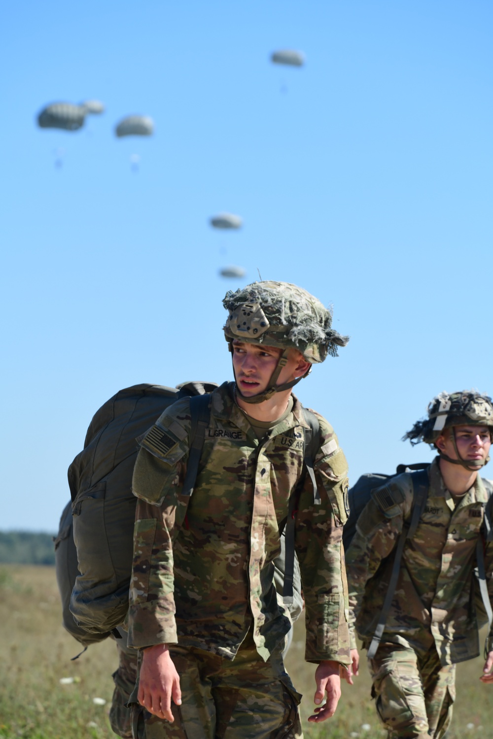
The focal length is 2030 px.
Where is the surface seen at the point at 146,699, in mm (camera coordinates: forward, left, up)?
(8984, 442, -1463)

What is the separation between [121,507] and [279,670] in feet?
3.79

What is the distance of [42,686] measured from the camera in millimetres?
22594

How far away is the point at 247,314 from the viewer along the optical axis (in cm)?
987

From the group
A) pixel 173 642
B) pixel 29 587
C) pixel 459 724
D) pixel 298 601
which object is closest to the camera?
pixel 173 642

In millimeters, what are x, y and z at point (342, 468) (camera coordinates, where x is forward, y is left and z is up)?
(10414, -493, -508)

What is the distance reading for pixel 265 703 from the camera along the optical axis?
9992mm

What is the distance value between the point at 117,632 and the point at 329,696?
221 centimetres

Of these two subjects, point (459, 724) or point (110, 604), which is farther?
point (459, 724)

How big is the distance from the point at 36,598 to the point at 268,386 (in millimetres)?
39857

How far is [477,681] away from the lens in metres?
34.5

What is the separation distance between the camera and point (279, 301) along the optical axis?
392 inches

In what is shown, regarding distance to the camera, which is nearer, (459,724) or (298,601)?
(298,601)

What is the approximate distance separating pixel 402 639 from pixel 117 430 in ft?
16.8

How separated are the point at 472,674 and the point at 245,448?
2820cm

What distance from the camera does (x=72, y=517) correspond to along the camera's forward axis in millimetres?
11383

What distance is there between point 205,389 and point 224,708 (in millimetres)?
1881

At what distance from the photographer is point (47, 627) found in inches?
1550

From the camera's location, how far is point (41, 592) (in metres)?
53.1

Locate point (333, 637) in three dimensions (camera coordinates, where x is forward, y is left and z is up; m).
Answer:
(10.27, -0.44, -1.36)

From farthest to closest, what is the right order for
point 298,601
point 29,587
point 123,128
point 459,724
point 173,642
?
1. point 123,128
2. point 29,587
3. point 459,724
4. point 298,601
5. point 173,642

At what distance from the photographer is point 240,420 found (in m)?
9.88

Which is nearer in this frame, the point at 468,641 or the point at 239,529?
the point at 239,529
